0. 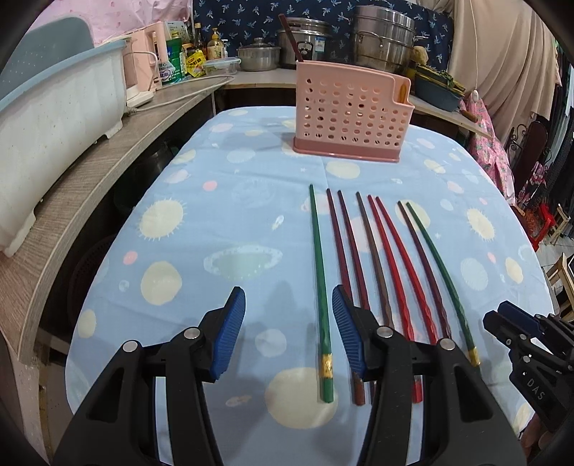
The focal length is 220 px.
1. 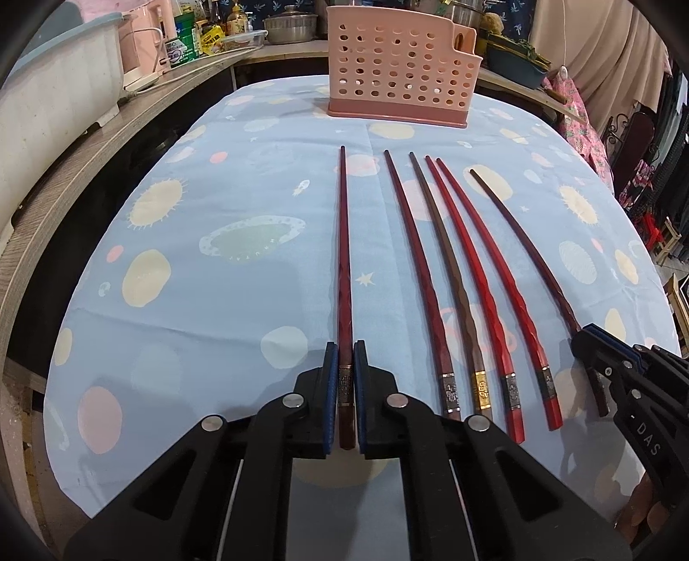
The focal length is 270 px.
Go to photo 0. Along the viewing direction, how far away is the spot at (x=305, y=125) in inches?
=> 12.0
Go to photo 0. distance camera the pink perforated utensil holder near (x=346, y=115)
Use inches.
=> 11.0
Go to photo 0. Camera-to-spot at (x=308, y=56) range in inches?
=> 27.5
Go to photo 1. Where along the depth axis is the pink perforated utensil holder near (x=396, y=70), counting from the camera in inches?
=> 8.8
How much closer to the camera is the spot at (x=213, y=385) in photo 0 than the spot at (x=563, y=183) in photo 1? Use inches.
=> 3.8
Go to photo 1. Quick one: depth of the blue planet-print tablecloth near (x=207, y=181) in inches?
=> 8.1
